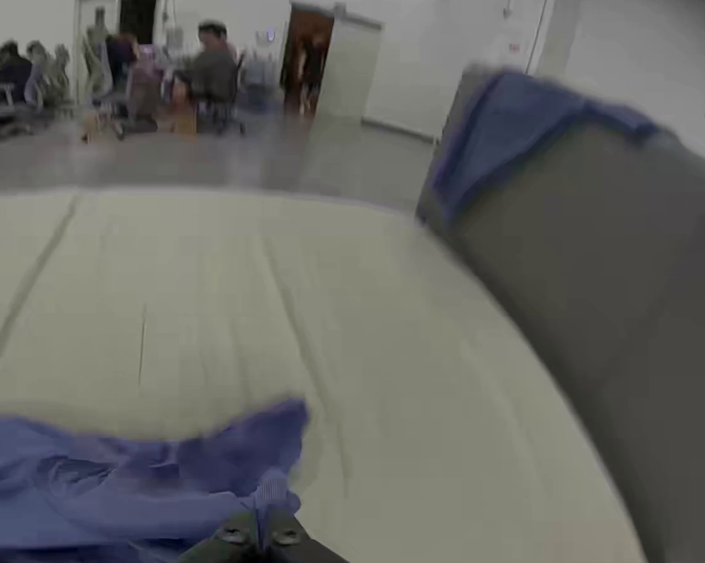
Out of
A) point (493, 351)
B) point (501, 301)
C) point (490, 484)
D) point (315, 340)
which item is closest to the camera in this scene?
point (490, 484)

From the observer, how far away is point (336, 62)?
605.3cm

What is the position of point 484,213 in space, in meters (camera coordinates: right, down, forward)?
(0.315, -0.168, 0.826)

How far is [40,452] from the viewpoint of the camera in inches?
6.31

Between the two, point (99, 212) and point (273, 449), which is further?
point (99, 212)

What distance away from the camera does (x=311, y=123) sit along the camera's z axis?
5582 mm

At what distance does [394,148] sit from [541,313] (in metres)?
5.52

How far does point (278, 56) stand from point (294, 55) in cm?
30.8

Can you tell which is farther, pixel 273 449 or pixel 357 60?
pixel 357 60

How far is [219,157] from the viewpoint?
291.1cm

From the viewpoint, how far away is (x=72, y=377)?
0.32 meters

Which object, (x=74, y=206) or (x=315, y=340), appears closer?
(x=315, y=340)

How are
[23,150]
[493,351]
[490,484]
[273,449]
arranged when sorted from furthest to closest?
[23,150] > [493,351] > [490,484] > [273,449]

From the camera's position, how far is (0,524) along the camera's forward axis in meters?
0.11

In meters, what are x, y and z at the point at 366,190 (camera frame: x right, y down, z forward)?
(0.147, -0.807, 3.174)

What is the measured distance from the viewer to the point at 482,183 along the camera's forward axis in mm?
809

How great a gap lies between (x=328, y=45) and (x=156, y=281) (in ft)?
22.66

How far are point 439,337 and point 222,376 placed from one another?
14.79 inches

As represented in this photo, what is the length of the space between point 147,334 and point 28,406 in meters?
0.18

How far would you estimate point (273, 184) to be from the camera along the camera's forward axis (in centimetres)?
262.4

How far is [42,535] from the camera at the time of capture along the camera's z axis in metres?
0.12

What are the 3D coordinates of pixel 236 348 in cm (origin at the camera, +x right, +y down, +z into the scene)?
(-15.1, 8.6, 44.5)

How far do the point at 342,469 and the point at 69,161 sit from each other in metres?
3.22
